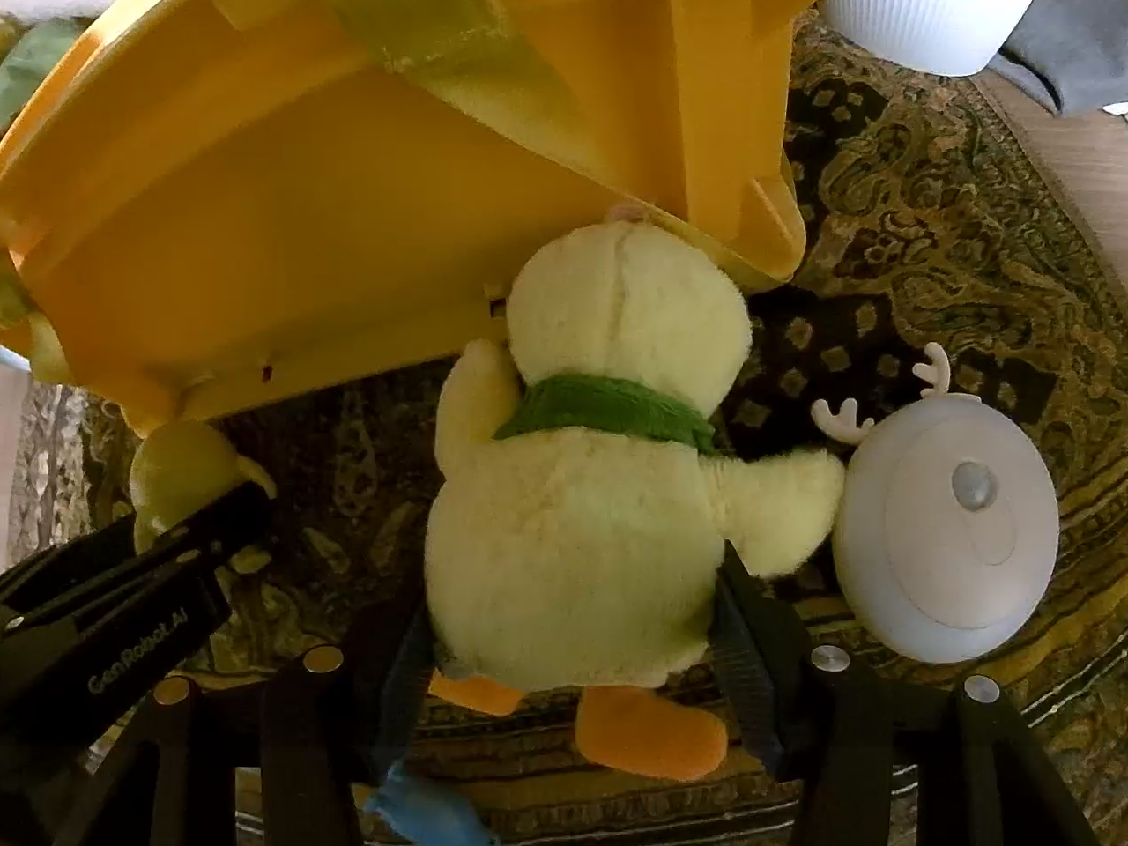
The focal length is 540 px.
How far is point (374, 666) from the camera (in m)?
0.07
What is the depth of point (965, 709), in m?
0.05
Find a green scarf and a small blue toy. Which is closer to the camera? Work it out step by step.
Green scarf: pixel (622, 407), depth: about 10.4 cm
Small blue toy: pixel (426, 812), depth: about 12.8 cm
Comparison: 10.4 < 12.8
Answer: green scarf
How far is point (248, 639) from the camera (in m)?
0.17
